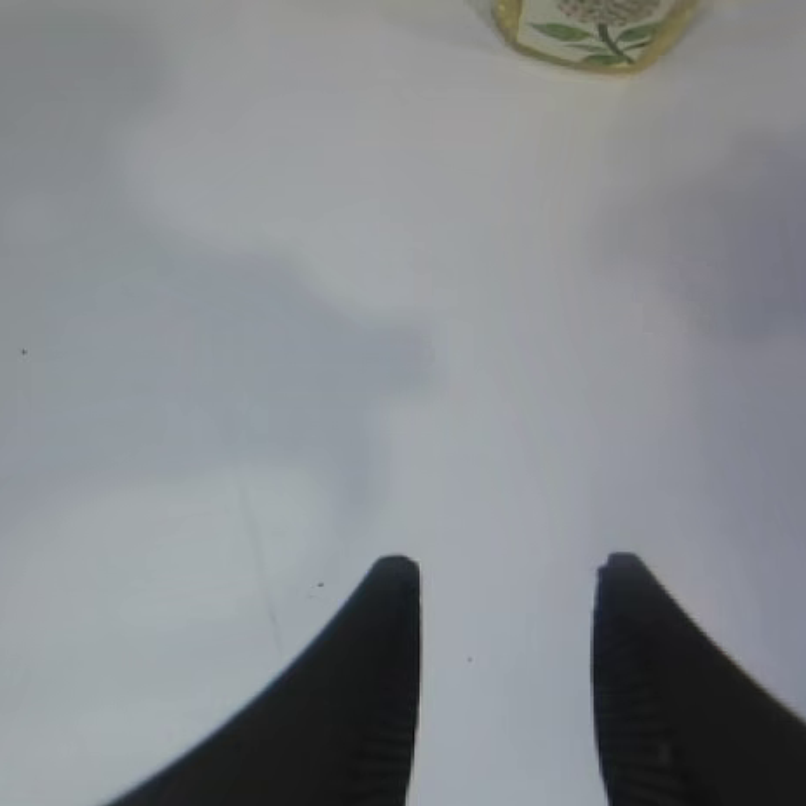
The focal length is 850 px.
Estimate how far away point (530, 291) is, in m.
0.274
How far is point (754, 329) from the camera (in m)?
0.278
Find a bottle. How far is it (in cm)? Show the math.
Position in the image: (601, 35)
Opposite edges: (507, 37), (679, 37)
Span in the image = 679 − 507 = 172 px
Real span ≈ 5.2 cm
Depth = focal length × real span / span in the image = 850 × 5.2 / 172 = 25.7 cm
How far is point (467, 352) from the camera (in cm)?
27.2
